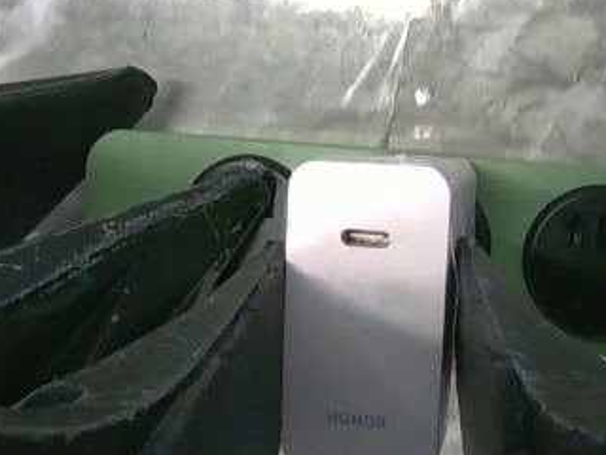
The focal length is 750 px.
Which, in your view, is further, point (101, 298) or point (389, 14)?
point (389, 14)

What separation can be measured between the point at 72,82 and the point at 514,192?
121 millimetres

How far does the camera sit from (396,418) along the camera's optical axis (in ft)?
0.421

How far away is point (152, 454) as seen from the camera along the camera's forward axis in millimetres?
70

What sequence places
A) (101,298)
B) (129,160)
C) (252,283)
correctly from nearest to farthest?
(252,283), (101,298), (129,160)

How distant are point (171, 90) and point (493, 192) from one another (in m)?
0.107

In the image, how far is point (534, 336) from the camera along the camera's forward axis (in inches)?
3.70

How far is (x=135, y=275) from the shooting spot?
161 mm

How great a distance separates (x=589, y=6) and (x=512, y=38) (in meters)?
0.023

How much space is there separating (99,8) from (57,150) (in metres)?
0.050

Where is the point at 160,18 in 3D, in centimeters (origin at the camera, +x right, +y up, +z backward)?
(-4.3, 6.4, -22.8)

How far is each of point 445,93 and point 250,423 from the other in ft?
0.426

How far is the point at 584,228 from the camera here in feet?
0.540

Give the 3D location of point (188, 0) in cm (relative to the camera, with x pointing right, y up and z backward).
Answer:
(-3.4, 6.8, -22.5)

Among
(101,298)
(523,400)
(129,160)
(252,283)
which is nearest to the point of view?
(523,400)

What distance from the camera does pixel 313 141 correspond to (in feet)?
0.731

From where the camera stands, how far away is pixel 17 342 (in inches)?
5.61

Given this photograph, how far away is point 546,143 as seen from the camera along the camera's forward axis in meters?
0.206

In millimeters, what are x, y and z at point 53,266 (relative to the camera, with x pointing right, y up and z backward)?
(-46, -7, -147)

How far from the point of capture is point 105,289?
0.510 feet

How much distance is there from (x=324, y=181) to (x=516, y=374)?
0.057 metres

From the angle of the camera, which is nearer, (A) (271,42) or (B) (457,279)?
(B) (457,279)

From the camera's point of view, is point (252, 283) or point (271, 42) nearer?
point (252, 283)
